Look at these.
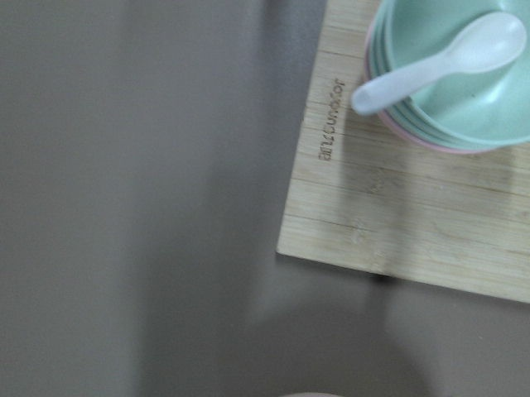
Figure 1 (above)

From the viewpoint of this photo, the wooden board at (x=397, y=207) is 32 centimeters away.
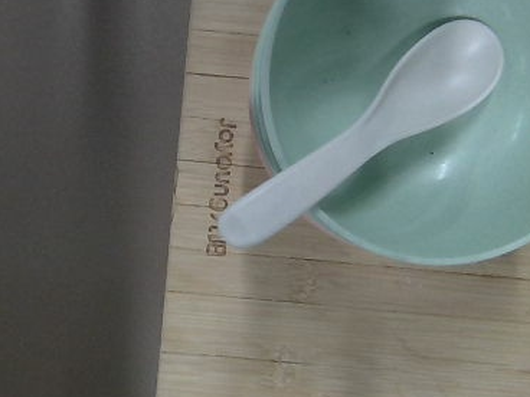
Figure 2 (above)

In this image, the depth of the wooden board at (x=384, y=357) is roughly 35 centimeters.
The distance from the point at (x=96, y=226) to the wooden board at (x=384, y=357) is 17 centimeters.
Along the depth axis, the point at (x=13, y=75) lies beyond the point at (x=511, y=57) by 5 centimeters.
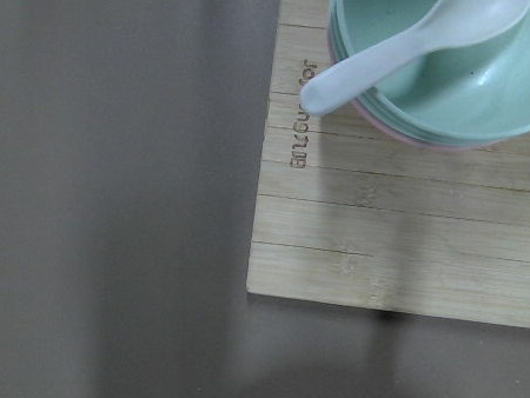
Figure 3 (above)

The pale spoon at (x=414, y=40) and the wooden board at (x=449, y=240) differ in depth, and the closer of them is the pale spoon.
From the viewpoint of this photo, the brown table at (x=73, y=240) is 37 centimeters away.
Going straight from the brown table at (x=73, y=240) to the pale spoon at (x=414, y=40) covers 25 centimeters.
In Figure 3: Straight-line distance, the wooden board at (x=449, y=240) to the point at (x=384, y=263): 4 centimeters.
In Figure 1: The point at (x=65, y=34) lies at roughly 35 centimeters from the camera.
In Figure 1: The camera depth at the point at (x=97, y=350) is 33 centimeters.
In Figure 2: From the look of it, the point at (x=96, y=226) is 35 centimeters from the camera.
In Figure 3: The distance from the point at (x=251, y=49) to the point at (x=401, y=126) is 14 centimeters.
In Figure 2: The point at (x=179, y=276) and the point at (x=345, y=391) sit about 10 centimeters from each other.
